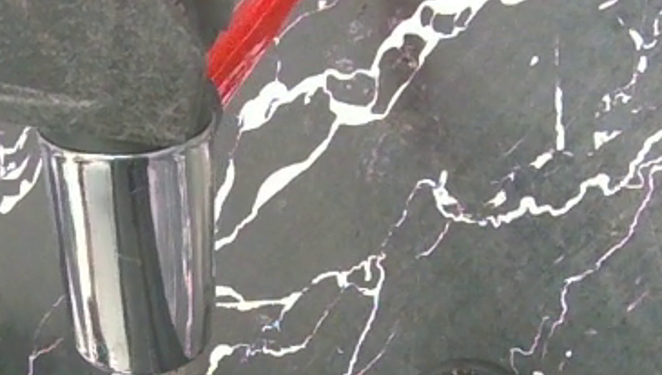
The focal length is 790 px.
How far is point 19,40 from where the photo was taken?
8.8cm

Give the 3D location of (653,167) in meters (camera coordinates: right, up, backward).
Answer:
(0.078, 0.004, -0.211)

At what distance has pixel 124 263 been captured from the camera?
120 mm

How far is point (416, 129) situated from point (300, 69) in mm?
49

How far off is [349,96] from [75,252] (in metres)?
0.150

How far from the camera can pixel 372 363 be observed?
23.3 centimetres

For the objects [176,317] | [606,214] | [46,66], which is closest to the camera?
[46,66]

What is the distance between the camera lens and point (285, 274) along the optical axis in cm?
25.4

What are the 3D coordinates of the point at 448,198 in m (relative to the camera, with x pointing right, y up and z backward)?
(0.032, -0.004, -0.234)

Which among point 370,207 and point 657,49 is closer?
point 657,49

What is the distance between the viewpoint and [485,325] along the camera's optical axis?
0.220m

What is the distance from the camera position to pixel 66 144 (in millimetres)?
110

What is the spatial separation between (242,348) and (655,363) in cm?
12.0

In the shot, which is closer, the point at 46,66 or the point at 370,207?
the point at 46,66

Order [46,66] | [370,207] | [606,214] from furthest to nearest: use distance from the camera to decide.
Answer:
1. [370,207]
2. [606,214]
3. [46,66]

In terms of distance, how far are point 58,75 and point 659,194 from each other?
6.41 inches

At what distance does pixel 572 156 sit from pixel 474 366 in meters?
0.061

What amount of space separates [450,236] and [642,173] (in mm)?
50

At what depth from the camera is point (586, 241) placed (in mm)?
214

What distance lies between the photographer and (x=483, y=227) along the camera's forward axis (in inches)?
8.96

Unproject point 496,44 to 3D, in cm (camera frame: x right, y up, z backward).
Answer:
(4.5, 3.9, -23.9)

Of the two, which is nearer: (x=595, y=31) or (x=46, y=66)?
(x=46, y=66)

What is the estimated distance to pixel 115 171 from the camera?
4.45 inches
